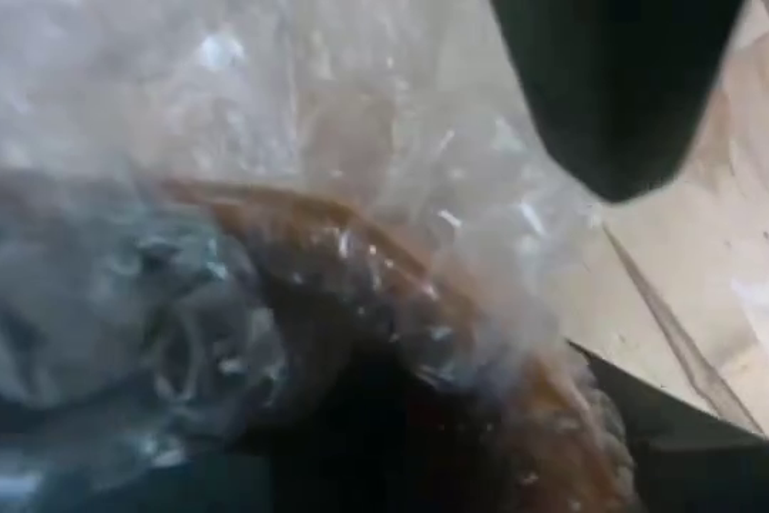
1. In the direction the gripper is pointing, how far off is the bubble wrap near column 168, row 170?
~3.3 cm
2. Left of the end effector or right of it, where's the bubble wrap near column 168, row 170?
left
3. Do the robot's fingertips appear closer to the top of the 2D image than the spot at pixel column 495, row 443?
yes
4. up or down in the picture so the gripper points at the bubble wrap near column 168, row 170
up
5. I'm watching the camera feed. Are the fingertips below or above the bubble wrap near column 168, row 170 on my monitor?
below
